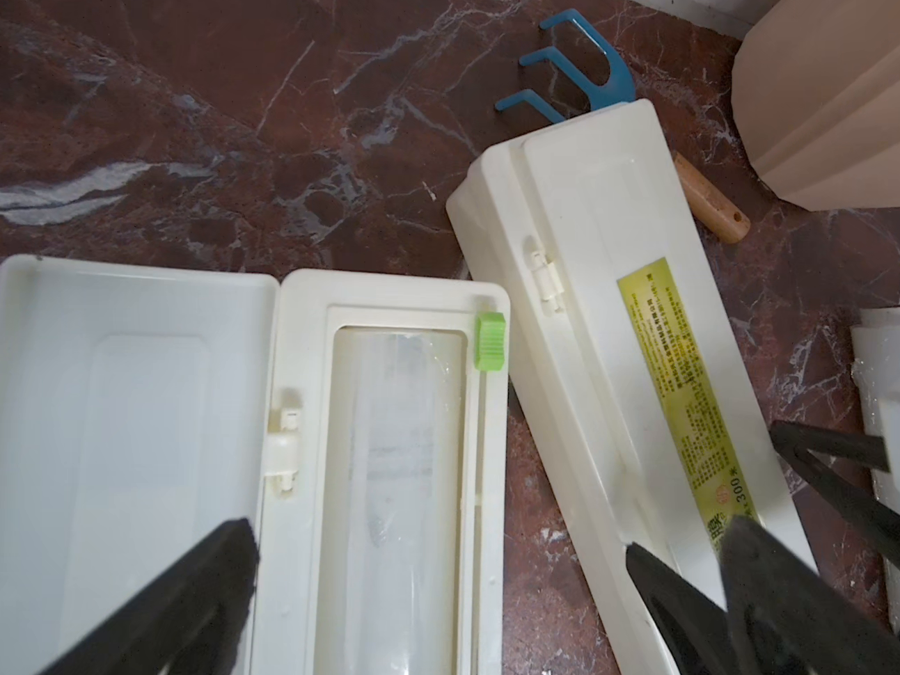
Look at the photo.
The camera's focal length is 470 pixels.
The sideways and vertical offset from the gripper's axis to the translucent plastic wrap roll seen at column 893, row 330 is 30.9 centimetres to the right and 10.5 centimetres down.
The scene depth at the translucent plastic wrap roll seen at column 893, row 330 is 35.4 centimetres.
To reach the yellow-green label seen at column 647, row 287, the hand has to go right.
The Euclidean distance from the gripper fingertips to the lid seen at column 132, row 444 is 12.1 centimetres.
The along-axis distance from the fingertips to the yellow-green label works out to 12.5 centimetres.
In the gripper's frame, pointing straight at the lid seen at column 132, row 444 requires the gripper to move down.
